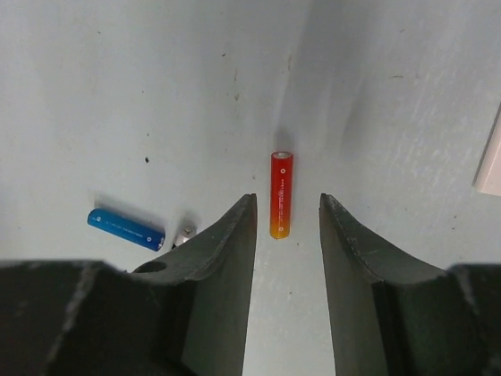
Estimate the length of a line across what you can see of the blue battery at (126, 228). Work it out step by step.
Actual span ≈ 4.4 cm
Opposite edges: (88, 214), (163, 243)
Apparent span = √((163 − 88)² + (243 − 214)²) = 80 px
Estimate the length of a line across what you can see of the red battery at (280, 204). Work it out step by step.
Actual span ≈ 4.4 cm
Opposite edges: (280, 238), (282, 151)
Apparent span = √((282 − 280)² + (238 − 151)²) = 87 px
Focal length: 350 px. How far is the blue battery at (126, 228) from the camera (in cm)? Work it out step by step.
Distance from the camera = focal length × actual span / apparent span = 350 × 4.4 / 80 = 19.3 cm
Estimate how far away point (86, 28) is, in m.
0.16
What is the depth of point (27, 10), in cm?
16.6
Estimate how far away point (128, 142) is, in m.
0.18
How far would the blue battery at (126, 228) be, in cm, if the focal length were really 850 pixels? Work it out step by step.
Distance from the camera = focal length × actual span / apparent span = 850 × 4.4 / 80 = 46.8 cm
